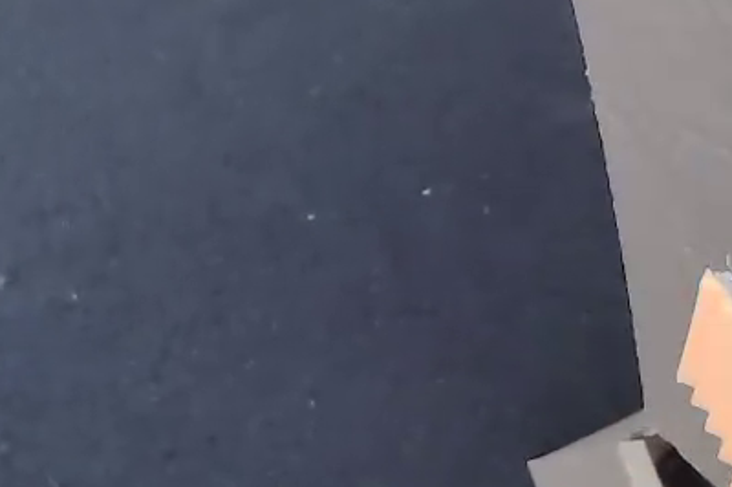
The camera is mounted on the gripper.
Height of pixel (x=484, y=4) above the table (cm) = 0
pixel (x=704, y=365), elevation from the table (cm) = 16
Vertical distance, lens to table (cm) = 28
